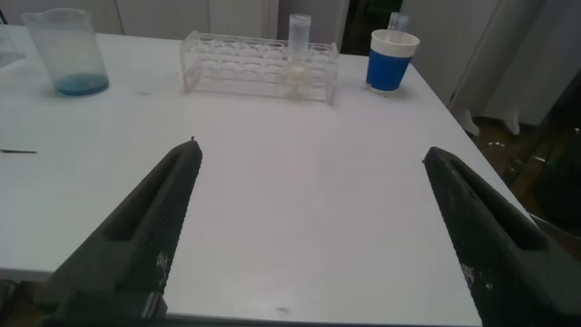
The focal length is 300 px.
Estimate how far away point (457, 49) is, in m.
1.431
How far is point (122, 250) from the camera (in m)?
0.070
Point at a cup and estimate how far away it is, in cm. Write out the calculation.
Pixel: (390, 54)
Endpoints: (369, 59), (408, 64)
Apparent span = sqrt((408 - 369)**2 + (64 - 59)**2) = 39 px
Real span ~ 6.2 cm
Distance from the camera = focal length * real span / apparent span = 300 * 6.2 / 39 = 47.7 cm
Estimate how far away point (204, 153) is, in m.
0.357
